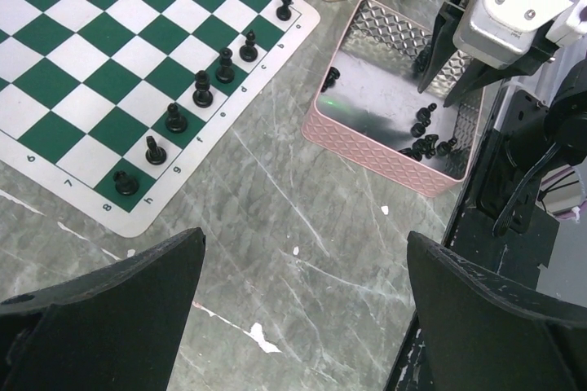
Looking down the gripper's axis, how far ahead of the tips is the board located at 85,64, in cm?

Something like 22.2 centimetres.

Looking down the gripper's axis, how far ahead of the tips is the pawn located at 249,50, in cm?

Something like 27.7 centimetres.

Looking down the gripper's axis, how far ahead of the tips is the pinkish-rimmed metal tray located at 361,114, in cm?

Something like 24.3 centimetres.

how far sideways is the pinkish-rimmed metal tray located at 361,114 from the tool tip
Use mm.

Around 52 millimetres to the right.

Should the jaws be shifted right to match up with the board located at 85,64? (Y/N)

N

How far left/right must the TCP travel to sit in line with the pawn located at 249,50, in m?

It's 0.071 metres to the left.

